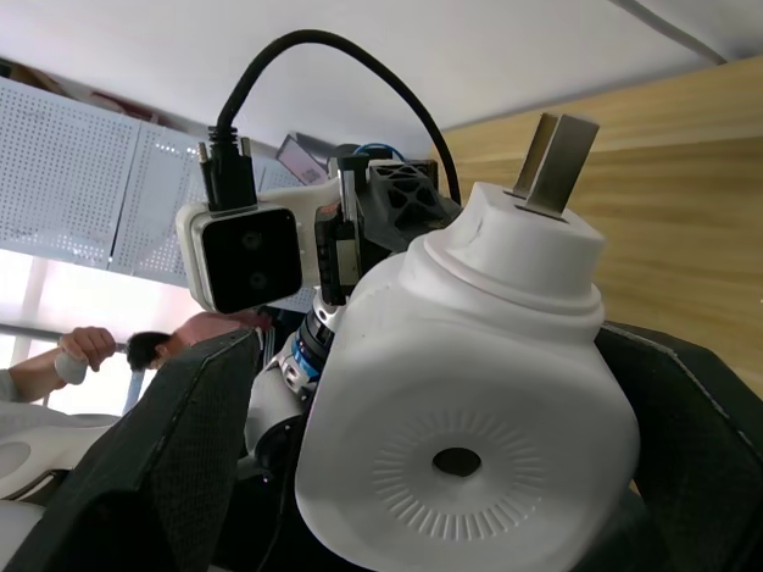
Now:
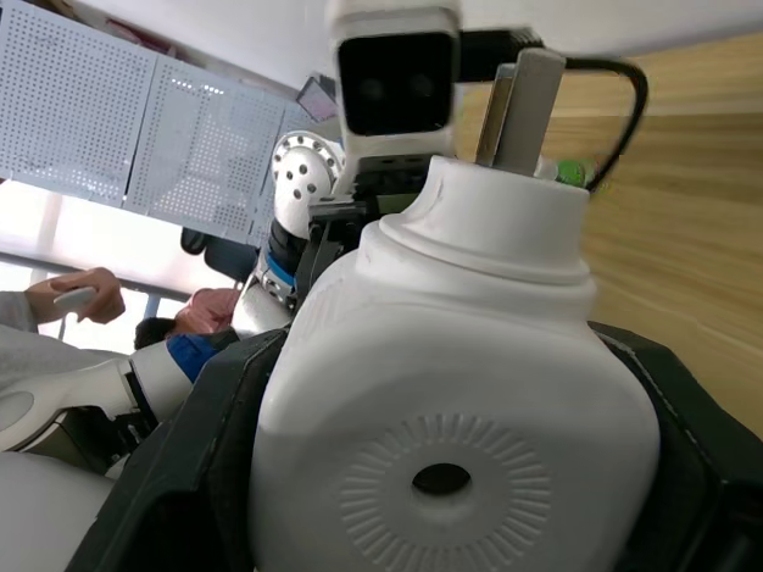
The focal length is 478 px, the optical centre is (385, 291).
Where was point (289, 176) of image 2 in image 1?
moved
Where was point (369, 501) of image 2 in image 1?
moved
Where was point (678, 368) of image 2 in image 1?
on the gripper
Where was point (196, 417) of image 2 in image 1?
on the gripper
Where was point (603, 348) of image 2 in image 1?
on the gripper
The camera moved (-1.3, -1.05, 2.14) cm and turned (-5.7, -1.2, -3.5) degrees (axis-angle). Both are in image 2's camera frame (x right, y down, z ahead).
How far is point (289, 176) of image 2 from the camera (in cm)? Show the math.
In image 1: it moved, so can't triangulate
Estimated depth ≈ 30.7 cm
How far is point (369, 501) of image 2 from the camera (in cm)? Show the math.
In image 1: it moved, so can't triangulate
Estimated depth ≈ 6.8 cm
